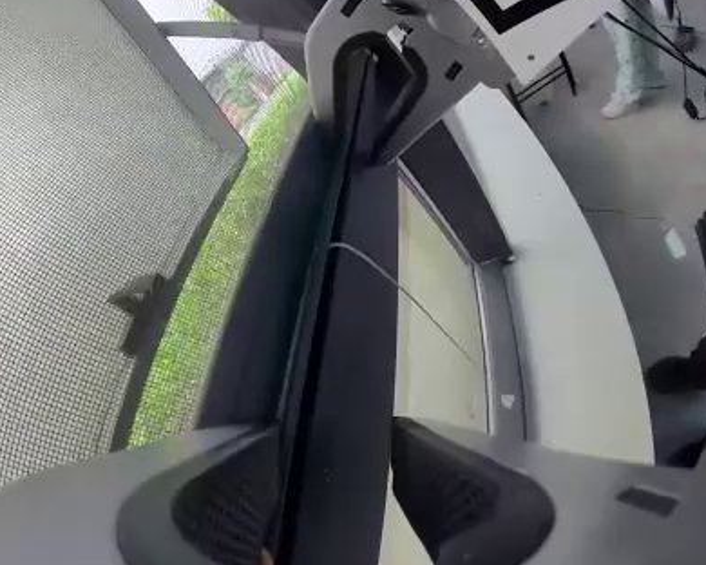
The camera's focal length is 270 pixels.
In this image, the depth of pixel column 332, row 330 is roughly 0.12 m.
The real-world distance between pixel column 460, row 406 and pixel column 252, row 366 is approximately 0.69 m.
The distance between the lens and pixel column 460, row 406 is 0.65 m.
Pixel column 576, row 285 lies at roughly 0.64 m from the camera.
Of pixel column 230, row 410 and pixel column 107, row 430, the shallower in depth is pixel column 230, row 410.
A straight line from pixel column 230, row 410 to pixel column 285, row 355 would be 0.03 m long.
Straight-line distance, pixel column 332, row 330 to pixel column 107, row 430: 0.35 m.
